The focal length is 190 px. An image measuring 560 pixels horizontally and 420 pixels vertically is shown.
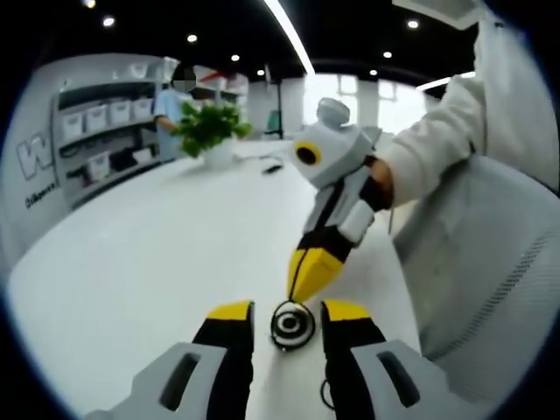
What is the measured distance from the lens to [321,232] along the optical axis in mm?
160

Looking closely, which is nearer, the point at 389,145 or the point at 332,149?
the point at 332,149

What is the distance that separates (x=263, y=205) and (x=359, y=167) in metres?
0.268

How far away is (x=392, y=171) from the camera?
7.12 inches

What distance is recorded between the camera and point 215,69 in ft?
9.707

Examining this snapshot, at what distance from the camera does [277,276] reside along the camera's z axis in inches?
8.76

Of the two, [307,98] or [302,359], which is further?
[307,98]

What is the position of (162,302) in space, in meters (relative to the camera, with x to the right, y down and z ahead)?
(-0.149, 0.107, 0.173)

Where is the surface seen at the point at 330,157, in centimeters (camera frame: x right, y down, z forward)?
(4.3, -5.4, 16.7)

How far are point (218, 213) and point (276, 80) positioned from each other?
2.059 metres

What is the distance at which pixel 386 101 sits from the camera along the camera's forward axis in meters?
3.670

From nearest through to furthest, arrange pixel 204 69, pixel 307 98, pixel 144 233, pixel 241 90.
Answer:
pixel 144 233 → pixel 204 69 → pixel 241 90 → pixel 307 98

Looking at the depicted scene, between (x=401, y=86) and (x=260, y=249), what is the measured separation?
220.17 inches

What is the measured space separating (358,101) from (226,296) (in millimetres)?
5168

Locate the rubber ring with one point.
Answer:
(272, 325)

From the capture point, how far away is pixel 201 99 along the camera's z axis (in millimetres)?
2803

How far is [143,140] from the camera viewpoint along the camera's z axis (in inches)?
78.69

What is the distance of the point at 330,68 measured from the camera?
3703mm
